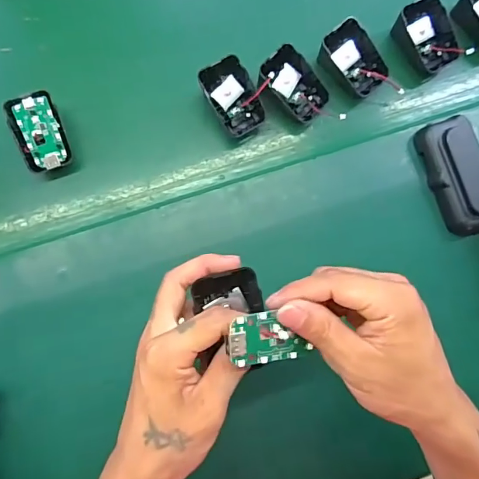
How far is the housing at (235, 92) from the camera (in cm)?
41.5
